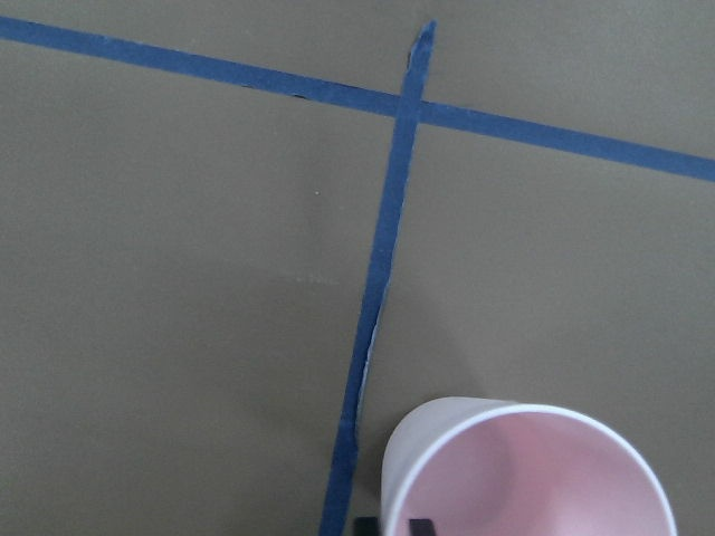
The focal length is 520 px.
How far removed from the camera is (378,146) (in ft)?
0.74

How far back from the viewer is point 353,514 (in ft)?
0.69

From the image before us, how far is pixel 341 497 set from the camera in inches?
8.33

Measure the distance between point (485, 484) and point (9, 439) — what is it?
193 millimetres

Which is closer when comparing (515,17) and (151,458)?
(151,458)

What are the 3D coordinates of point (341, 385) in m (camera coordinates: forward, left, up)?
(0.215, 0.007, -0.048)

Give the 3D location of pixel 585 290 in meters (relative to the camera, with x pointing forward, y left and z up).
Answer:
(0.224, -0.098, -0.009)

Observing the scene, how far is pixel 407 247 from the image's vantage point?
22.2 centimetres

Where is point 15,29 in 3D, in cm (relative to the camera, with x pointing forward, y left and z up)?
(22.3, 14.8, 10.4)

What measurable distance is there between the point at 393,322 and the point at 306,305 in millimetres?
37

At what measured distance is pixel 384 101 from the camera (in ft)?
0.74

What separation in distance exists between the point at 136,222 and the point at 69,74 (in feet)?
0.23

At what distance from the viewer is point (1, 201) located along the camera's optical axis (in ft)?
0.71

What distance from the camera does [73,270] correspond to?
21.5cm

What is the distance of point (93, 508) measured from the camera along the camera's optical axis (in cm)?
20.7

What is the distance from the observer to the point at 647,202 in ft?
0.75

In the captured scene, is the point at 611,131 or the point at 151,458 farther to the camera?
the point at 611,131

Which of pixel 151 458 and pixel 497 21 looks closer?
pixel 151 458

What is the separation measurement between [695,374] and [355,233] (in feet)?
0.52

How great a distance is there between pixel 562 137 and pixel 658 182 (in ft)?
0.15

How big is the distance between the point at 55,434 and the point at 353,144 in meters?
0.17
